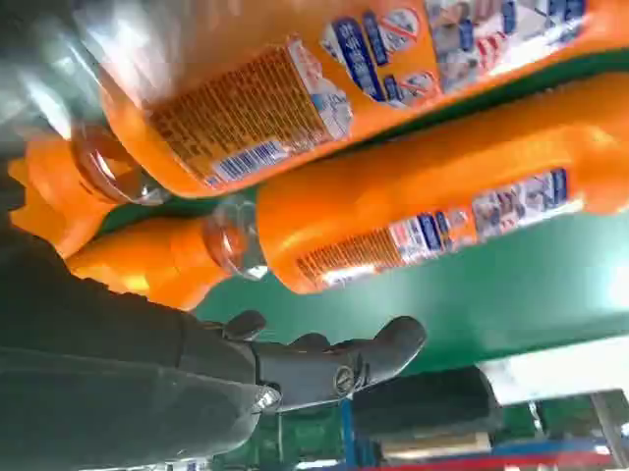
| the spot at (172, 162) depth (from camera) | 0.191 metres. |
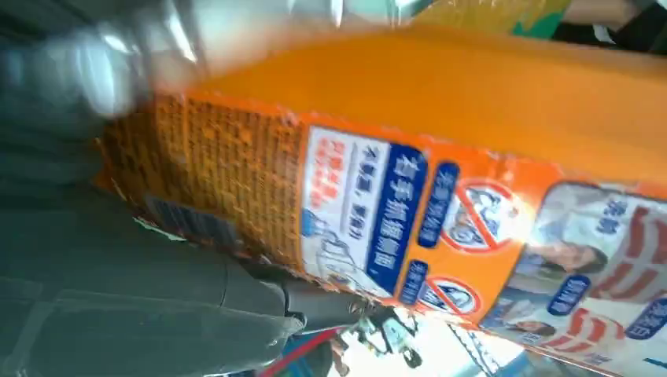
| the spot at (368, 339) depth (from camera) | 3.660 metres. |
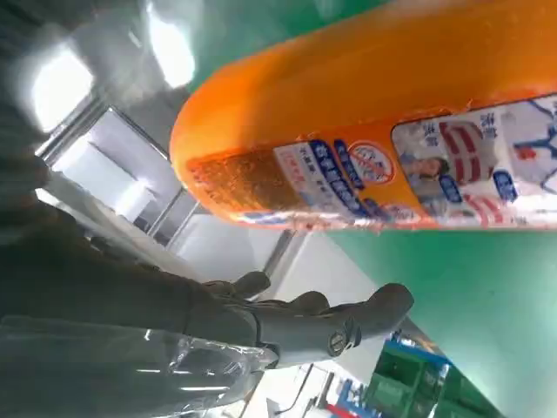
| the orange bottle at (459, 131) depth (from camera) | 0.093 metres. |
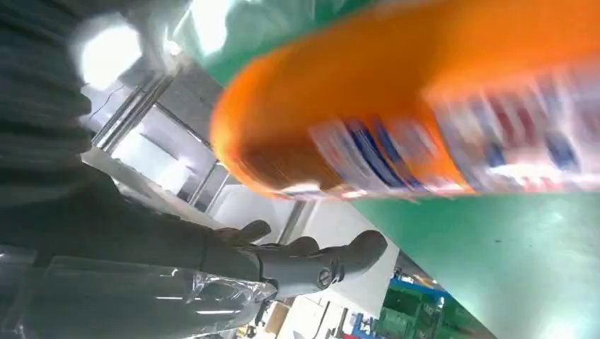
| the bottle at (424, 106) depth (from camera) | 0.089 metres. |
